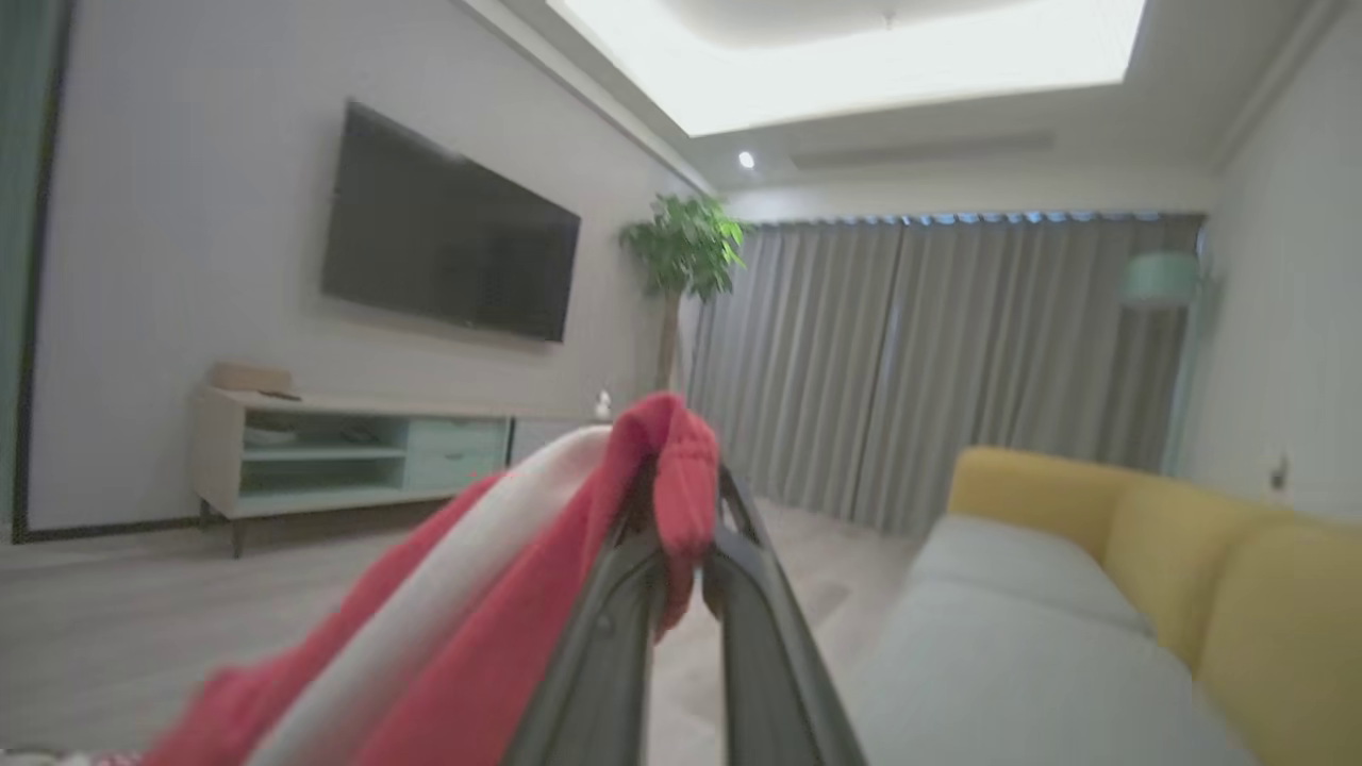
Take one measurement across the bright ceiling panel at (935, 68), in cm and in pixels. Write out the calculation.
Physical size ≈ 225.7 cm
Edges: (616, 68), (1127, 68)
Apparent size = 1127 − 616 = 511 px
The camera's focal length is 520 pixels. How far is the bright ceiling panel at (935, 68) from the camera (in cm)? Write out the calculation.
Depth = focal length × physical size ÷ apparent size = 520 × 225.7 ÷ 511 = 229.7 cm
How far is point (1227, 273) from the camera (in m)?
2.257
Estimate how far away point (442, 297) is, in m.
2.274
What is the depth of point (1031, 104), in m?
2.472
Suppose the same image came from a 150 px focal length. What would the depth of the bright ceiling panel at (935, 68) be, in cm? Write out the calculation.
Depth = focal length × physical size ÷ apparent size = 150 × 225.7 ÷ 511 = 66.3 cm
